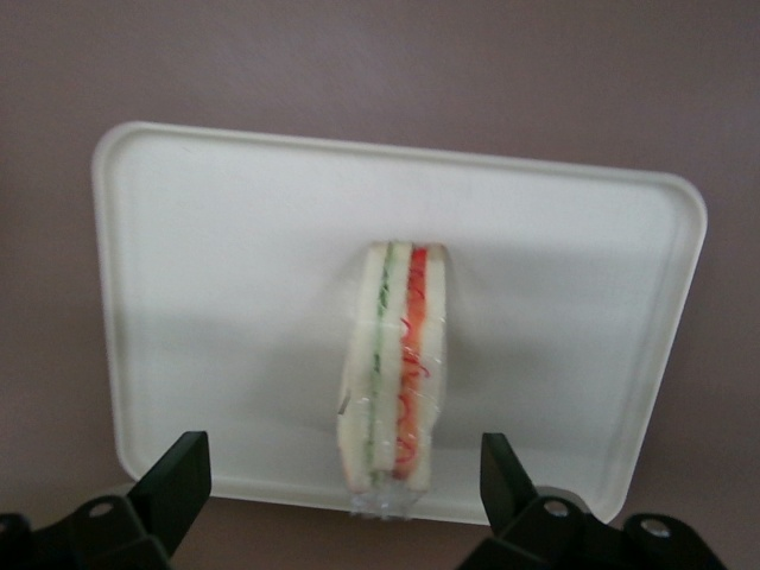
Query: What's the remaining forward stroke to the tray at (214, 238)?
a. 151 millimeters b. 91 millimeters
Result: a.
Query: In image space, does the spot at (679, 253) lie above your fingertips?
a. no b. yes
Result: b.
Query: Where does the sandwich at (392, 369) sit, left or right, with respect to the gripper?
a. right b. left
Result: a.
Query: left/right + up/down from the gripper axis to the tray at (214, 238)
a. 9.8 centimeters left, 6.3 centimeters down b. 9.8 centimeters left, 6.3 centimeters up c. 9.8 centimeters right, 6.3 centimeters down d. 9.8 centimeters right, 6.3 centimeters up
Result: b.
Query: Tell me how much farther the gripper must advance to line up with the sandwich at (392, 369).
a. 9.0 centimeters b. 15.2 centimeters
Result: a.
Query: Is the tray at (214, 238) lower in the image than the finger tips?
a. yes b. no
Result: b.
